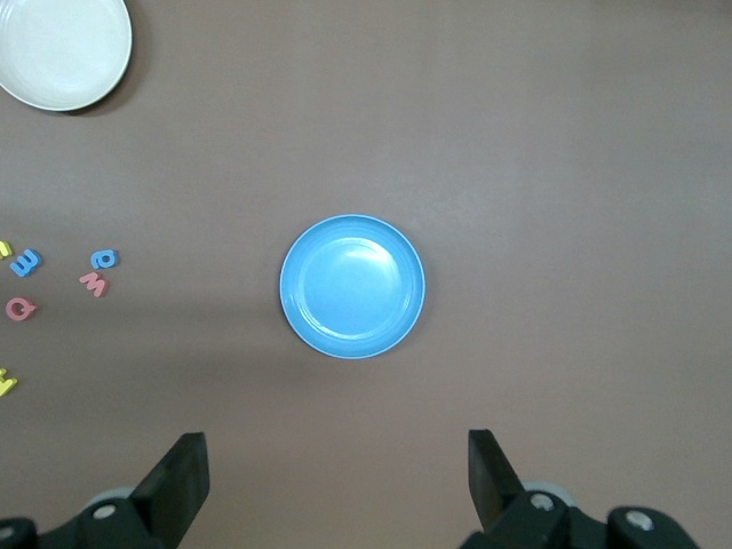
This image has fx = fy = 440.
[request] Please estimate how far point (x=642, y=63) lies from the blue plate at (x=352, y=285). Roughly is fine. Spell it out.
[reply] Fifty-one centimetres
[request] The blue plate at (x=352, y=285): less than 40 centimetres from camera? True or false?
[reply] False
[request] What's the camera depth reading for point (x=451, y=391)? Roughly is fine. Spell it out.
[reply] Sixty-three centimetres
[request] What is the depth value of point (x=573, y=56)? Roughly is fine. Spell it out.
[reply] Sixty-one centimetres
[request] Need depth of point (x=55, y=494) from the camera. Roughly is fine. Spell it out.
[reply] Sixty-three centimetres
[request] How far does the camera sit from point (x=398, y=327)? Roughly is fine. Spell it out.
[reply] Sixty-one centimetres
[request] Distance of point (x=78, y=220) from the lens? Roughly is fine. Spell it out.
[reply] Sixty-one centimetres
